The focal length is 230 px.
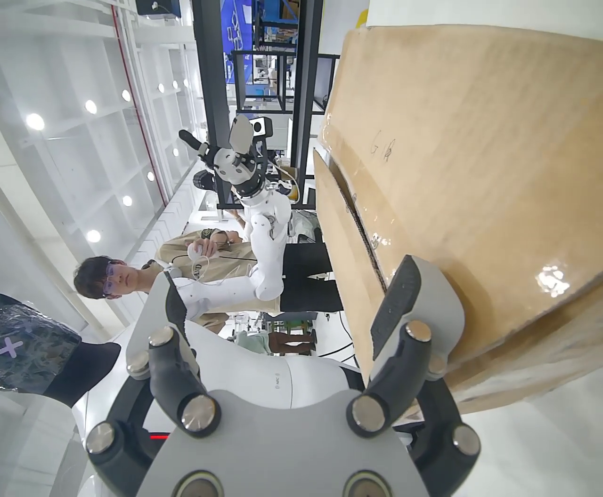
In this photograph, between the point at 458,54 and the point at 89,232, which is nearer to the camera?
the point at 458,54

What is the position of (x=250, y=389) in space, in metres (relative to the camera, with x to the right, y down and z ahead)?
(-0.096, 0.292, 0.491)

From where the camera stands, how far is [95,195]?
3.489 m

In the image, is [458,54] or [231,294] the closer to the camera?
[458,54]

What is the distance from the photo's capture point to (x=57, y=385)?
38.5cm

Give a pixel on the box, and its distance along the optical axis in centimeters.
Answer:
(447, 164), 8.7 centimeters

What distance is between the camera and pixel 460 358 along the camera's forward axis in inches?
3.27

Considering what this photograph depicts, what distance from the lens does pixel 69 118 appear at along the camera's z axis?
9.597ft

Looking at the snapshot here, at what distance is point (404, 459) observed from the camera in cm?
4.9

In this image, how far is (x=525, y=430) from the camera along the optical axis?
203mm

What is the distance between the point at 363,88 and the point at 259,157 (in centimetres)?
29.9

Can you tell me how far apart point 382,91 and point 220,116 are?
864mm

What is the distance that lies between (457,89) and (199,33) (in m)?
0.883

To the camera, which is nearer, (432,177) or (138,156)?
(432,177)

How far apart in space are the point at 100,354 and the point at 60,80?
4.428 meters

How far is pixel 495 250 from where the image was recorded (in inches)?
2.65

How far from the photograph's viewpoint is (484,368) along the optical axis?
0.278 feet

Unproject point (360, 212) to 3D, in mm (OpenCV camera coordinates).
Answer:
(48, -30, 170)
